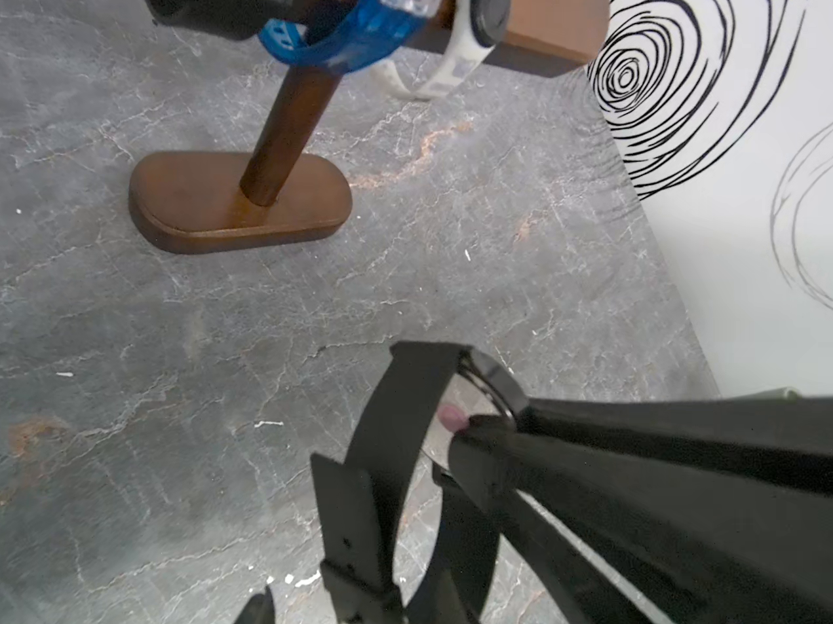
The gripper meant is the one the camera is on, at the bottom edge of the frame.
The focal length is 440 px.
What direction, left or right, puts the gripper in line with the dark brown wooden T-shaped stand at (271, 195)? Answer in a sentence.
For the dark brown wooden T-shaped stand at (271, 195), it's left.
From the wrist camera view, how far is the blue watch at (376, 28) from the fingertips, in inches? Tell me briefly.
Something like 5.6 inches.
How far does the white watch at (463, 55) sit to either side of the jaws, in inches? Reply in plain English.
1.4 inches right to line up with the white watch at (463, 55).
how far do the fingers have to go forward to get to the white watch at (463, 55)
Measure in inches. Tell me briefly.
4.3 inches along the approach axis.
How far forward until the jaws are level with the dark brown wooden T-shaped stand at (271, 195), in inches? Tell me briefly.
I'd say 7.2 inches.
